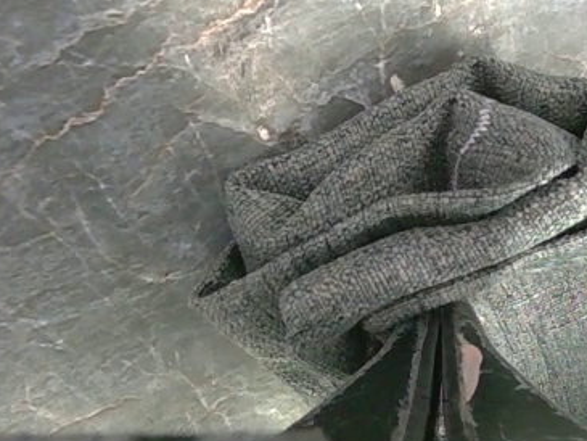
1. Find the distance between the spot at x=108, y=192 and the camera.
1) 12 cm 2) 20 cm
1
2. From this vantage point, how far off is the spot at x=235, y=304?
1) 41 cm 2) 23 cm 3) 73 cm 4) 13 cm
4
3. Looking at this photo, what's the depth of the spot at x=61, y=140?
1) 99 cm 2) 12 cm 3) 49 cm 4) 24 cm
2
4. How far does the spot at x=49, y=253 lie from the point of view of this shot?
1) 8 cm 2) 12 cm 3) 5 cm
2
